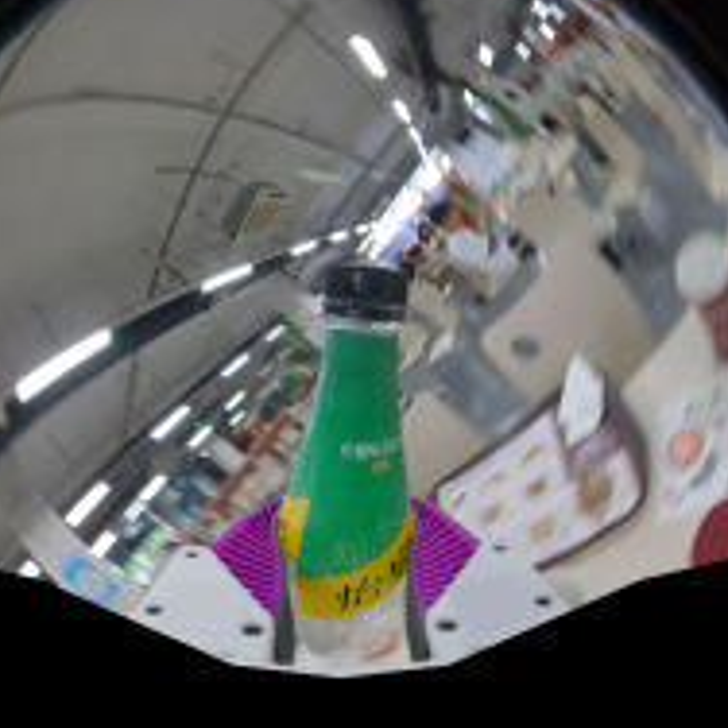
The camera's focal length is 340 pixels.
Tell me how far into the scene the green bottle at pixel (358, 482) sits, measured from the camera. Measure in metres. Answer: 0.097
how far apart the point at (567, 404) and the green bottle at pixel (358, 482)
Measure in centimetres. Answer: 47.6
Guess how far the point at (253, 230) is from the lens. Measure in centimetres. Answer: 408.8
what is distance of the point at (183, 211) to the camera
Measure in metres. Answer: 3.391
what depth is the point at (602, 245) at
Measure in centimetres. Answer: 122.1
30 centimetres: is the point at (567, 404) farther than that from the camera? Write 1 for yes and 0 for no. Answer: 1
